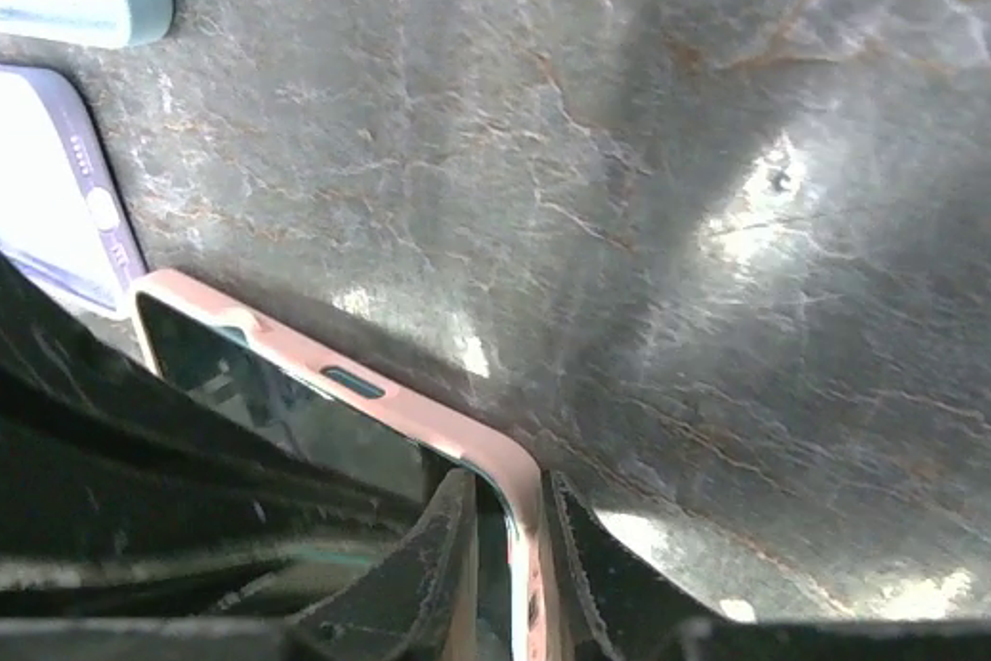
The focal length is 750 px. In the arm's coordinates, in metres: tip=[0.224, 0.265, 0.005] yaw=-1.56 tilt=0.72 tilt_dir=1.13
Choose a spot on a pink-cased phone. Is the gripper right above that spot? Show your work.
Pink-cased phone: pixel (417, 417)
Where the gripper would land: (515, 486)
Error right in the image ≈ -0.026 m
Error up in the image ≈ 0.006 m
Image right, in the arm's axes = (cos(yaw), sin(yaw)) = (cos(-1.56), sin(-1.56)) = (0.011, -1.000)
Image up, in the arm's axes = (-sin(yaw), cos(yaw)) = (1.000, 0.011)
Move = error right × image right + error up × image up = -0.026 × (0.011, -1.000) + 0.006 × (1.000, 0.011) = (0.006, 0.026) m
Target = tip + move = (0.224, 0.265) + (0.006, 0.026) = (0.230, 0.291) m
Distance to move = √(0.006² + 0.026²) = 0.027 m
Lined up (within 0.02 m)? 0.027 ≥ 0.02, so no
